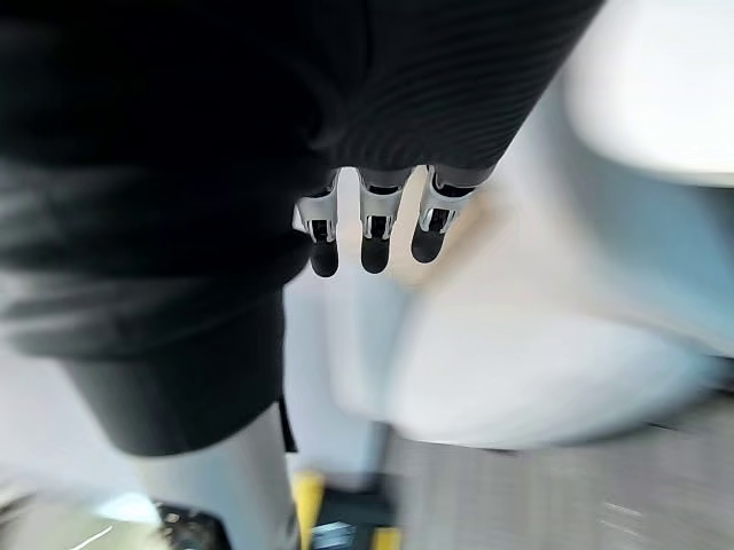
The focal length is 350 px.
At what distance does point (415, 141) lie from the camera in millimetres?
73

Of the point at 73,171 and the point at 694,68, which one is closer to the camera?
the point at 73,171

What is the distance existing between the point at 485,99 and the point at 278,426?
85 mm

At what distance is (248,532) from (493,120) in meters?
0.12

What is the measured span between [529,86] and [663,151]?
0.18 metres

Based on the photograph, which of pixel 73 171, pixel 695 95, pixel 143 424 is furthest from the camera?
pixel 695 95

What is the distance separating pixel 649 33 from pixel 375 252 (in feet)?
0.63

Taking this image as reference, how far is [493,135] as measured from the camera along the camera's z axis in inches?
2.96

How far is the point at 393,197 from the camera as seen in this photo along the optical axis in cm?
13.8

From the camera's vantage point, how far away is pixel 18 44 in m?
0.04

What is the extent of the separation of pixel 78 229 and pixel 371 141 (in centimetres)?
5.2

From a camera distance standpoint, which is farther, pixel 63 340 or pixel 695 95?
pixel 695 95

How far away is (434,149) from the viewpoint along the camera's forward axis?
7.6 centimetres

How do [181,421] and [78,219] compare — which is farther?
[181,421]

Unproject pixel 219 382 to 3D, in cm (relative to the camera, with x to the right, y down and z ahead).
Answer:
(-2.7, 1.8, 6.8)

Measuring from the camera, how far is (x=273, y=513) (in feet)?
0.31

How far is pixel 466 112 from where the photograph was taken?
0.215ft

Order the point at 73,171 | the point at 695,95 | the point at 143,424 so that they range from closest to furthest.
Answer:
the point at 73,171 → the point at 143,424 → the point at 695,95

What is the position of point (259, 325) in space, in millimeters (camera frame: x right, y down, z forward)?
(-18, 7, 64)

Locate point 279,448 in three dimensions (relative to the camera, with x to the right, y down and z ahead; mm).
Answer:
(-20, 41, 88)

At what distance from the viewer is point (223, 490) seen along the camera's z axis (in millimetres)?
82

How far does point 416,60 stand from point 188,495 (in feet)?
0.33

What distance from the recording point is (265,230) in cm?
5.5
